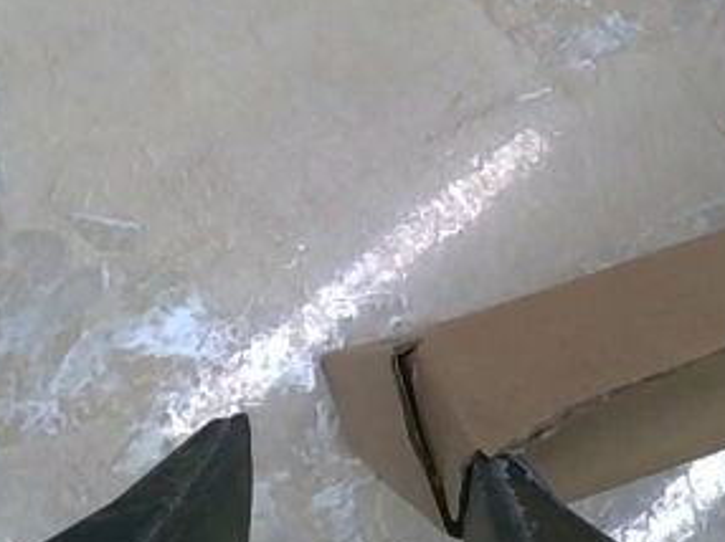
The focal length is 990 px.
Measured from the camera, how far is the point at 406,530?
0.27 m

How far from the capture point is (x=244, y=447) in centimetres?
13.8

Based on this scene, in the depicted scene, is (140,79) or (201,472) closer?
(201,472)

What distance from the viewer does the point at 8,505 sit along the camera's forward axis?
26.9 centimetres

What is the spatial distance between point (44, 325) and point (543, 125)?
6.27 inches

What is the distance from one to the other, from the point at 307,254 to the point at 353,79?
57 mm

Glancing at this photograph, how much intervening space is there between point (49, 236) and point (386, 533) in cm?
12.7

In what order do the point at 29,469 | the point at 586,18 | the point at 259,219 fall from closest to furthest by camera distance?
1. the point at 29,469
2. the point at 259,219
3. the point at 586,18

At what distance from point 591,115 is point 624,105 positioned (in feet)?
0.04

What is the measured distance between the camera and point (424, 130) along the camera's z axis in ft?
0.99

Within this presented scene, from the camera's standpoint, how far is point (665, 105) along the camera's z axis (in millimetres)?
310

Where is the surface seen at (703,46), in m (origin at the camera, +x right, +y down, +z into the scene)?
(0.111, -0.073, 0.316)

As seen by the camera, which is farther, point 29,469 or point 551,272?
point 551,272

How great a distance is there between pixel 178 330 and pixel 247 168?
0.05m

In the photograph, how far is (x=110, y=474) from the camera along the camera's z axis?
272 mm

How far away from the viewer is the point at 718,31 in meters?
0.32

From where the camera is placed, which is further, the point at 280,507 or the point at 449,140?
the point at 449,140

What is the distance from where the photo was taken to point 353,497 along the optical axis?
0.901ft

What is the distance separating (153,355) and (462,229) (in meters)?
0.10

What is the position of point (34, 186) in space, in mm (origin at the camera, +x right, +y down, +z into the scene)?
(-95, -24, 290)

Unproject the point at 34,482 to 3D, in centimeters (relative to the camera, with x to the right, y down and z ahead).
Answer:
(-8.9, 5.7, 27.0)

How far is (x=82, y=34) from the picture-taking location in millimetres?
302

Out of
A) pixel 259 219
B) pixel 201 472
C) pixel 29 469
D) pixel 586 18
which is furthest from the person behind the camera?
pixel 586 18
